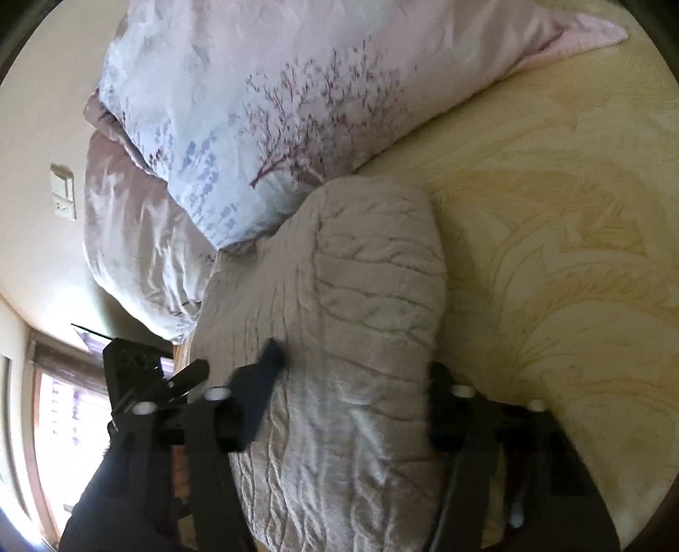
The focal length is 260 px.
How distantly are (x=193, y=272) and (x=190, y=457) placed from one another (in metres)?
0.342

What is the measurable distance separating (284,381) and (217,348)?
10.1cm

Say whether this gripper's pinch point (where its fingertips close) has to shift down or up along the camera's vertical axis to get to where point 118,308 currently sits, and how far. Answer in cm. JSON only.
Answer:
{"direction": "down", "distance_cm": 8.6}

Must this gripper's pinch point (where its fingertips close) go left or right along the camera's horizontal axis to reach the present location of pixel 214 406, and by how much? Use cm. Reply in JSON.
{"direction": "left", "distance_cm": 4.1}

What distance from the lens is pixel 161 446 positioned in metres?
0.056

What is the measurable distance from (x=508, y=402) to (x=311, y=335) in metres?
0.082

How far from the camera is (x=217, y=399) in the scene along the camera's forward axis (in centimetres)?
7.4

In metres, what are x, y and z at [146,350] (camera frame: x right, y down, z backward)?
(-0.245, 0.093, -0.257)

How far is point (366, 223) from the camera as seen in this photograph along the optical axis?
11.1 cm

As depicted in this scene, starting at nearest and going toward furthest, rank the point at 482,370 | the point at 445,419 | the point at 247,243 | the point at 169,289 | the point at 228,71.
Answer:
1. the point at 445,419
2. the point at 482,370
3. the point at 228,71
4. the point at 247,243
5. the point at 169,289

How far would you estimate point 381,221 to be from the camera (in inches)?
4.28

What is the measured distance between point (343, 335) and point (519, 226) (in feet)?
0.282

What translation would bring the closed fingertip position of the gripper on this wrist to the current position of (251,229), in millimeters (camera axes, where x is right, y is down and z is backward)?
(-82, -80, -101)

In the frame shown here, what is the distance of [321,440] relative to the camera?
8.2cm

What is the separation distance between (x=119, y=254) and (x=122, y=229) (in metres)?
0.059

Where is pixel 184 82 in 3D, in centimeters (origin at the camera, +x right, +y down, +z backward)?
(-11.5, -14.4, -12.8)

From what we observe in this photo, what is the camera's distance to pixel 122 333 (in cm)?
77.2

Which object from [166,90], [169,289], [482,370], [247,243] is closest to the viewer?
[482,370]

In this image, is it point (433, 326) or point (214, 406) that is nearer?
point (214, 406)

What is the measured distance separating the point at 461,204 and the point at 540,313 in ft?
0.215

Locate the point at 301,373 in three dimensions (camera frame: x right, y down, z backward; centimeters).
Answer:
(-1.5, 3.9, -10.0)

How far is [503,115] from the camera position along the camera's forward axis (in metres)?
0.105

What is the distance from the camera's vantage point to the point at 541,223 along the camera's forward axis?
0.082 meters

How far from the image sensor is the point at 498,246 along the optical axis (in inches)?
3.75

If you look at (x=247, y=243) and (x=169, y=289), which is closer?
(x=247, y=243)

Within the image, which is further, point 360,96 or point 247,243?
point 247,243

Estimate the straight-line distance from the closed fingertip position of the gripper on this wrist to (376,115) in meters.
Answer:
0.132
